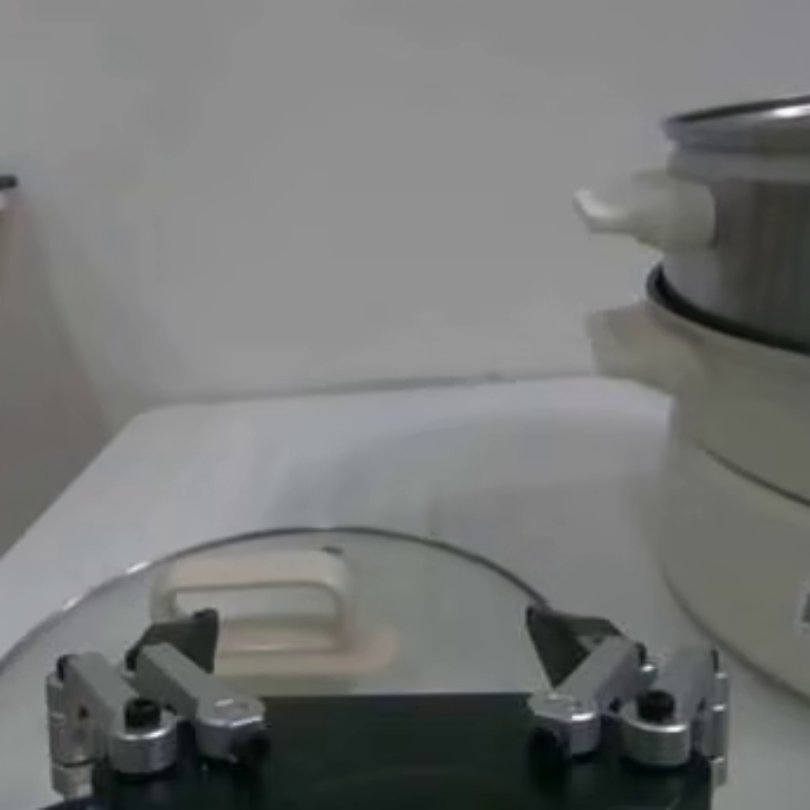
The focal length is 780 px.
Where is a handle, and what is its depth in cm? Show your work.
Location: (653, 208)
Edges: (578, 209), (714, 209)
Size in the image = 714 - 578 = 136 px
Actual size ~ 5.1 cm
Distance = focal length * actual size / size in the image = 780 * 5.1 / 136 = 29.2 cm
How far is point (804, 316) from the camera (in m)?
0.257
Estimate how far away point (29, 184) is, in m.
0.678
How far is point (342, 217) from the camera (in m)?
0.660
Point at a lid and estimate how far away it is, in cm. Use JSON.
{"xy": [309, 585], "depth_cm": 30.9}
